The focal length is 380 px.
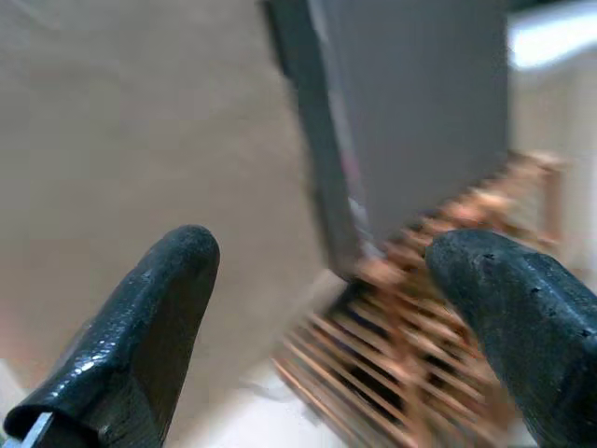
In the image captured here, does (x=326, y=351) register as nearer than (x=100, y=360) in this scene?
No

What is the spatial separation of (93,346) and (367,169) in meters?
0.444

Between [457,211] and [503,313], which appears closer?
[503,313]

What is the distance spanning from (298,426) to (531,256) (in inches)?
39.88

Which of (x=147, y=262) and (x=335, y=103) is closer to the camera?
(x=147, y=262)

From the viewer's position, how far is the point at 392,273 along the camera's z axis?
1.723 feet

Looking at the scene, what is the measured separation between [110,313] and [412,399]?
0.625 meters

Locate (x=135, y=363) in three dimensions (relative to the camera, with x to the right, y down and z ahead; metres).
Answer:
(-0.026, 0.023, 0.060)

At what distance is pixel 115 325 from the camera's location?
0.061 m

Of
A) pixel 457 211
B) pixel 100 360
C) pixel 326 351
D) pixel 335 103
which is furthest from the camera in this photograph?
pixel 326 351

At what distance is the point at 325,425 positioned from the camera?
3.051 feet

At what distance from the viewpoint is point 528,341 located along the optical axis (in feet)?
0.224

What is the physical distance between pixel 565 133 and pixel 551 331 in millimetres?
1026

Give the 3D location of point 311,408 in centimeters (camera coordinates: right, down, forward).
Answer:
(3.3, 48.9, 97.5)

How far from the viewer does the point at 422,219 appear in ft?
1.823

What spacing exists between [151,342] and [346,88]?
412 mm

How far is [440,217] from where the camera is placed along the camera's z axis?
1.915 feet

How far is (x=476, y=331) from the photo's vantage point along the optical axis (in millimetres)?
84

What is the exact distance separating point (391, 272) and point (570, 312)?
477mm

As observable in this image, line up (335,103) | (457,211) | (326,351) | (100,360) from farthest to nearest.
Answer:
(326,351) > (457,211) > (335,103) > (100,360)

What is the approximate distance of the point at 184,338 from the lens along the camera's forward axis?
79mm

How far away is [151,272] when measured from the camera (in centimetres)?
7.3

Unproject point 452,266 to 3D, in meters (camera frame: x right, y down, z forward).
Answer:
(0.037, 0.011, 0.090)
